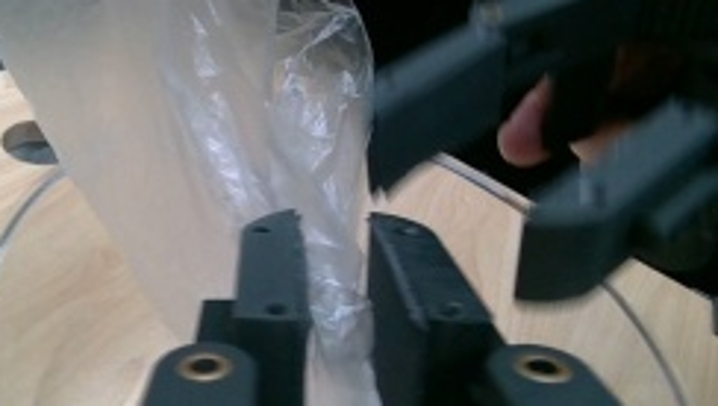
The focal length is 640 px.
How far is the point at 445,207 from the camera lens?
0.487m

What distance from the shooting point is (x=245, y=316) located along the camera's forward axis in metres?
0.075

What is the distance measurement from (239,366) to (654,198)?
78 millimetres

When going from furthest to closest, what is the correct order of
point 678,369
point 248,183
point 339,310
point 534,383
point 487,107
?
point 678,369 → point 487,107 → point 248,183 → point 339,310 → point 534,383

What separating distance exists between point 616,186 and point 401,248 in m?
0.037

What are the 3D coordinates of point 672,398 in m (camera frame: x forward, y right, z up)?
(0.404, 0.186, -0.118)

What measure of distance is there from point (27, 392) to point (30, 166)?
166mm

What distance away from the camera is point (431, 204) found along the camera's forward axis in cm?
48.3

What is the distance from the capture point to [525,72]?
16.2 cm

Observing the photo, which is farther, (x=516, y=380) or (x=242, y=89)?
(x=242, y=89)

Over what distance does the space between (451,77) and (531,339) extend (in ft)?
0.967

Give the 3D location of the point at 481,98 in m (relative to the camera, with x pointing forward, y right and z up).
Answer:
(0.153, 0.027, 0.024)

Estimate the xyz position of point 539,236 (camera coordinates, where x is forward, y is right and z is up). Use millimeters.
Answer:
(107, 29, -6)

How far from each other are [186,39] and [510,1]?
3.04 inches

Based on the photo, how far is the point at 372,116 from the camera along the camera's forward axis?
129 millimetres

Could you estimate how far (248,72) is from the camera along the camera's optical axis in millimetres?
138

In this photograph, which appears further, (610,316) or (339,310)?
(610,316)

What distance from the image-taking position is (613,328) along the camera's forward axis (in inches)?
17.27

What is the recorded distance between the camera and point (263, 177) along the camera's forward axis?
0.429 feet

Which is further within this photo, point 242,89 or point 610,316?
point 610,316

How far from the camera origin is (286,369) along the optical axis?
0.076 m

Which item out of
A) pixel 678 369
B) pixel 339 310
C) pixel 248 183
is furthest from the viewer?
pixel 678 369

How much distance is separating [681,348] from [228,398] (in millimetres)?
449
